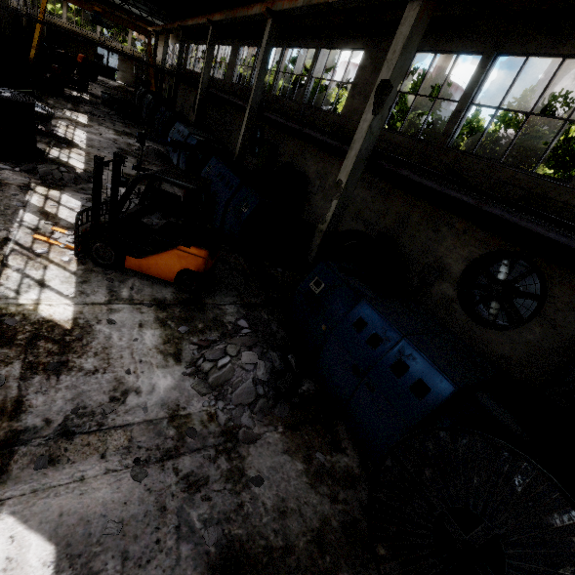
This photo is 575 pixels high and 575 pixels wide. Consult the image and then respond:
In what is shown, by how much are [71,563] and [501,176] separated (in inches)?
445

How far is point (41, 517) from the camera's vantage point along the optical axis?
3.09 metres

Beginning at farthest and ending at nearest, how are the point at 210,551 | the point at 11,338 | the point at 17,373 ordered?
the point at 11,338 → the point at 17,373 → the point at 210,551

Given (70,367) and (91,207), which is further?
(91,207)

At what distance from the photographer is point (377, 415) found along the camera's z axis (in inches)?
191

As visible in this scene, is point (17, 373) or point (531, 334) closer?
point (17, 373)

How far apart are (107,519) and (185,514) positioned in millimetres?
785

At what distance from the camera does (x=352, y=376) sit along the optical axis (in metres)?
5.30

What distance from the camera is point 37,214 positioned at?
7.86m

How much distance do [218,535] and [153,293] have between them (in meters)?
4.69

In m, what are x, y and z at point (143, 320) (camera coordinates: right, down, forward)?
(-2.73, 0.63, 5.91)

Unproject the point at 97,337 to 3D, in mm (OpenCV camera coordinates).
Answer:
(-3169, 833, 5215)

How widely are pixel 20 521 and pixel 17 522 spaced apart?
21 mm

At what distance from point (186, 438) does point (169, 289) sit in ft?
12.0

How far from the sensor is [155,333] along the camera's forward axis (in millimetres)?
5741

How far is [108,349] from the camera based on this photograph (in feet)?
16.7

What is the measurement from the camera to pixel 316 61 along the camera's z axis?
1611cm

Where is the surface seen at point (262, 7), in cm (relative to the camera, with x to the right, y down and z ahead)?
(-119, -1323, 1476)

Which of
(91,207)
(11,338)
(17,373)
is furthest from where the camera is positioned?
(91,207)

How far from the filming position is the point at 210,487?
12.6 feet

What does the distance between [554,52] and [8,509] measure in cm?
1321

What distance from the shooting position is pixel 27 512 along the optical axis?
3096mm

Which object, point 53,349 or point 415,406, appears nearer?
point 415,406
